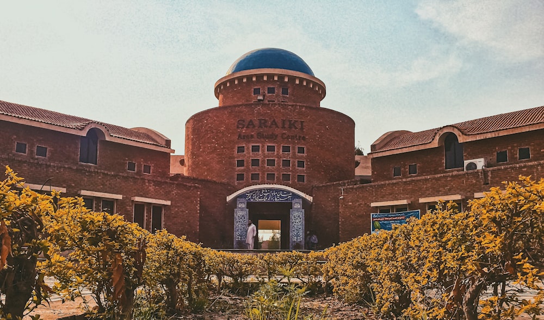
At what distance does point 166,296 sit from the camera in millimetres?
7836

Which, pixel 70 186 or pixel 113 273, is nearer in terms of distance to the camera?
pixel 113 273

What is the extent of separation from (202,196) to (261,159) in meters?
4.70

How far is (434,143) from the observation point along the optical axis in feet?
82.7

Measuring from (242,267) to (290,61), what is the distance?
25452mm

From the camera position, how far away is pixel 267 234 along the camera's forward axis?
4162cm

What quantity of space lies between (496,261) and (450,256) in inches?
22.4

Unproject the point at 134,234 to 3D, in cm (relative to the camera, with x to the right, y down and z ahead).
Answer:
(-152, 83, 570)

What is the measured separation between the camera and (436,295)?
620 cm

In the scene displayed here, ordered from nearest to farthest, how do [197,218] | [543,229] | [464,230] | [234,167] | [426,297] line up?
1. [543,229]
2. [464,230]
3. [426,297]
4. [197,218]
5. [234,167]

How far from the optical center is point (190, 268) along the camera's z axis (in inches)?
319

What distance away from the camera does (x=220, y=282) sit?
423 inches

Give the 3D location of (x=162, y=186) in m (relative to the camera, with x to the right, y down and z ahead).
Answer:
(-5.32, 1.27, 25.12)

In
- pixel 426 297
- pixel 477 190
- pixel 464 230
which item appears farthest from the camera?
pixel 477 190

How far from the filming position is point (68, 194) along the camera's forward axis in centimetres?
2100

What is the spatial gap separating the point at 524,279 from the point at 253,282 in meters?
8.37

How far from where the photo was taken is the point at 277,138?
31.6 meters

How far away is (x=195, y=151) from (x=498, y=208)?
30004 millimetres

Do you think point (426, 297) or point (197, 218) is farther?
point (197, 218)

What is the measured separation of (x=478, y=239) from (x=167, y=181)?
21993mm

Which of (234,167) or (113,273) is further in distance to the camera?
(234,167)

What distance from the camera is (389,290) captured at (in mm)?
6957

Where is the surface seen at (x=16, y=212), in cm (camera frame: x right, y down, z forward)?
(-202, 42, 407)
